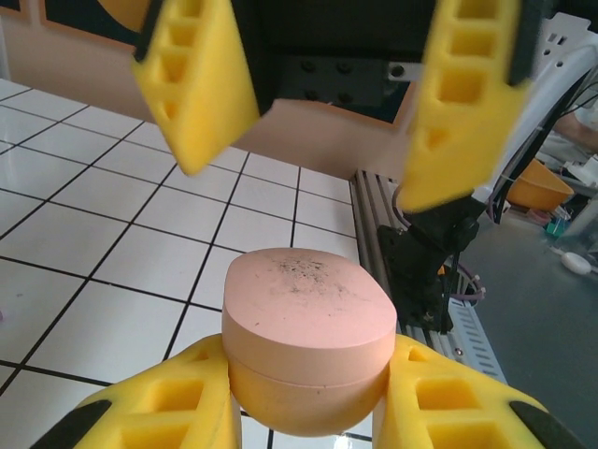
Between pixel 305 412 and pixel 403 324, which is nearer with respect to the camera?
pixel 305 412

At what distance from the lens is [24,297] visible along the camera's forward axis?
0.33m

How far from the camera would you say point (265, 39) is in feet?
0.51

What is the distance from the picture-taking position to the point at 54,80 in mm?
703

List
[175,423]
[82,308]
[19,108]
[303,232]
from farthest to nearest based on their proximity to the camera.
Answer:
[19,108] → [303,232] → [82,308] → [175,423]

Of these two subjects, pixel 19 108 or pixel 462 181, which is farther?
pixel 19 108

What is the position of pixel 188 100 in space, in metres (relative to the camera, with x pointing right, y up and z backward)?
(-0.032, 0.038, -0.110)

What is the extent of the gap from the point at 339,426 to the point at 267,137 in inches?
28.06

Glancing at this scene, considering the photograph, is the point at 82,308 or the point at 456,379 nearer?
the point at 456,379

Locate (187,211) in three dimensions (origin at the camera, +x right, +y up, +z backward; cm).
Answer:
(-14.7, 2.0, -49.5)

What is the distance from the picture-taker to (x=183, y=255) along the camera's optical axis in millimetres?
428

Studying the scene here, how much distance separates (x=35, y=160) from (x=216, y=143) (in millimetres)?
488

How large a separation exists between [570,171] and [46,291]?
1.44 m

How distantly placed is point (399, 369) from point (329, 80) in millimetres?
128

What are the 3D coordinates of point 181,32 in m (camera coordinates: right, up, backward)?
(-0.037, 0.063, -0.118)

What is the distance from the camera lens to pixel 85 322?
325 millimetres

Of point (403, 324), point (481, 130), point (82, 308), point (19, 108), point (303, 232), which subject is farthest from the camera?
point (19, 108)

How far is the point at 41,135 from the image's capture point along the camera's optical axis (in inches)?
21.42

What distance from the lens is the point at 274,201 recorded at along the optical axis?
581 millimetres

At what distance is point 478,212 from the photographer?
1.387 ft

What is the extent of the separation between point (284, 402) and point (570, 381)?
1.724ft

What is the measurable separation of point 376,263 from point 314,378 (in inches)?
18.25

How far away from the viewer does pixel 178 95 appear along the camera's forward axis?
111 mm
